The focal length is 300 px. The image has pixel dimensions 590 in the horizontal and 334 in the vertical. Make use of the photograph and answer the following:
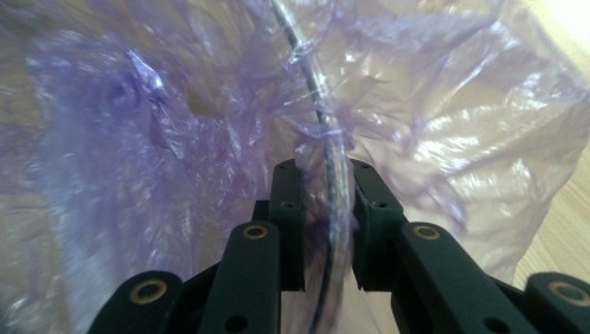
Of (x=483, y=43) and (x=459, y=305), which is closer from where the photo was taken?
(x=459, y=305)

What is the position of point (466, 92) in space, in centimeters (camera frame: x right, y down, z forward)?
(12.5, -5.5, 21.7)

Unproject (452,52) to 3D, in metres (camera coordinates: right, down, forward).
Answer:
(0.115, -0.084, 0.217)

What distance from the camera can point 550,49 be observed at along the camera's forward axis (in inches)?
8.70

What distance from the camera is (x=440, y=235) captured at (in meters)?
0.07

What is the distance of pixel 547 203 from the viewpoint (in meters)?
0.22

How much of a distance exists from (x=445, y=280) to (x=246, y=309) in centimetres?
3.8

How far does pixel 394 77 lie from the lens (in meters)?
0.22

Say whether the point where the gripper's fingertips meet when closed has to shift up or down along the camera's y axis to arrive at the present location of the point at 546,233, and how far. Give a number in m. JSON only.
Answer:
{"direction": "down", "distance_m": 0.039}

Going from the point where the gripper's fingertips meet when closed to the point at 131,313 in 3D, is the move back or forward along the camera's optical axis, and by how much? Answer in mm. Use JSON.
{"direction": "back", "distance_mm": 60}

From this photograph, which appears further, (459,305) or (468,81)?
(468,81)

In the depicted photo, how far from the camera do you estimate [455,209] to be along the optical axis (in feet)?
0.67

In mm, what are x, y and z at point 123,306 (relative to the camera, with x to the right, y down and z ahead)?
(-31, 25, 54)

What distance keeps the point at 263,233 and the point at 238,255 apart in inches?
0.41

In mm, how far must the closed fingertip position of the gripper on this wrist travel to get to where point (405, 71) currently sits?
148

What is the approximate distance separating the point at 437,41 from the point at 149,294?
23.6cm

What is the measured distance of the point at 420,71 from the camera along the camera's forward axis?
217 millimetres

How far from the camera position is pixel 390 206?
0.261ft

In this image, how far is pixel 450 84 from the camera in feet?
0.71

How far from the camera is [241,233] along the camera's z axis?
7.3cm

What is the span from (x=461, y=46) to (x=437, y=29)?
2.1cm

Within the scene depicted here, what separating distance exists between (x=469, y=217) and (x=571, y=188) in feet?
0.28

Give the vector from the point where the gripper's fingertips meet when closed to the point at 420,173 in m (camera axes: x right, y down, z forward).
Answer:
(0.078, -0.005, 0.094)

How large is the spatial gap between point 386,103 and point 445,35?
6.7cm

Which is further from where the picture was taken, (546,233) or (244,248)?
(546,233)
